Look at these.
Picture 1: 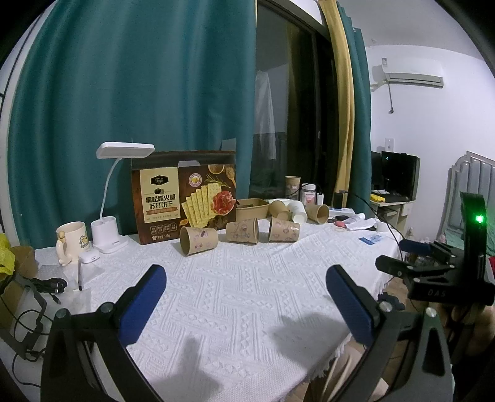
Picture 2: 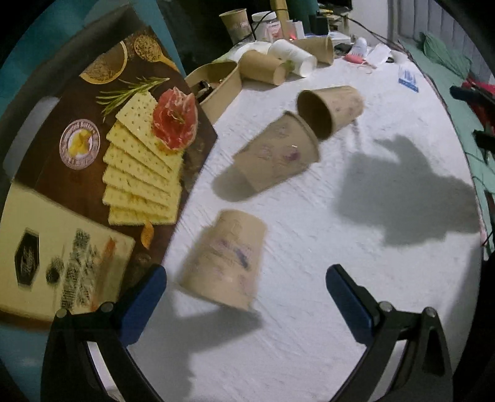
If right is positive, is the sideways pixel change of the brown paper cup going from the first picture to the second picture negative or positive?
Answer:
positive
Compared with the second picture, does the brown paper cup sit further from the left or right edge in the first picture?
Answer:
right
